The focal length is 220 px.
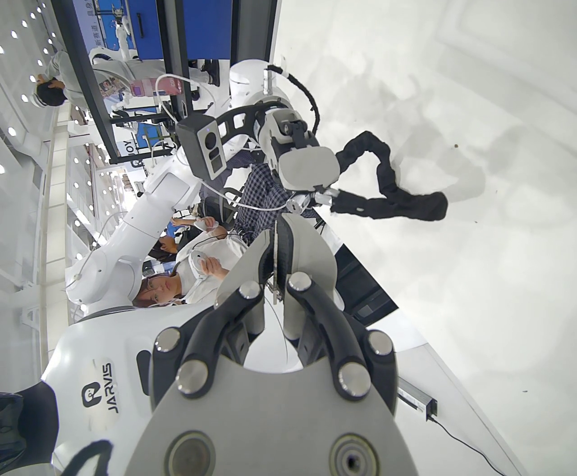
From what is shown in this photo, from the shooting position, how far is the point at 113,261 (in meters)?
0.462

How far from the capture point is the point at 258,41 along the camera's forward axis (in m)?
0.849

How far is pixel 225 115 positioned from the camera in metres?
0.253

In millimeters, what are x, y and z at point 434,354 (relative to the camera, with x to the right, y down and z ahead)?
(811, 658, 1078)

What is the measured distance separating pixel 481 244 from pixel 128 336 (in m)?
0.569

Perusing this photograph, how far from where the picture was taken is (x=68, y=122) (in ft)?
15.259

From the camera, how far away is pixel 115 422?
268 mm

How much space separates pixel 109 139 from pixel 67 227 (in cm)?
520.0

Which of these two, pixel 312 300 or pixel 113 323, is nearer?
pixel 312 300

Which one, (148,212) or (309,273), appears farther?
(148,212)

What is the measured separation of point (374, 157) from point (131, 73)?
2308 millimetres

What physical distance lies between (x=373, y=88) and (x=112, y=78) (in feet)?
7.520

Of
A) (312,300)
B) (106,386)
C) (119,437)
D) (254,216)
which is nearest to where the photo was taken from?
(312,300)

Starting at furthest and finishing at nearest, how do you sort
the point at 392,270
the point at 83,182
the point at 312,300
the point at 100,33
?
the point at 83,182
the point at 100,33
the point at 392,270
the point at 312,300

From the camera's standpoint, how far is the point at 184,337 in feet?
0.237

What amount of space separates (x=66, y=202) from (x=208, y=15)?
5.359m

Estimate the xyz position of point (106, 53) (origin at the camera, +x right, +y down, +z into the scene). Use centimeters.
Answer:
(-182.2, -183.8, 206.3)

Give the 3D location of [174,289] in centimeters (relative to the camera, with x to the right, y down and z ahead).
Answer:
(-55.6, 31.1, 111.0)

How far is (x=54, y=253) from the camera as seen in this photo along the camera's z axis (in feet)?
12.999

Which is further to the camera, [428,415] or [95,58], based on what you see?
[95,58]

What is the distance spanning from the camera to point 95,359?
310mm

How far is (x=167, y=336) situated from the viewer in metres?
0.072

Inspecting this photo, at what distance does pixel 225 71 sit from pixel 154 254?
179.0 centimetres
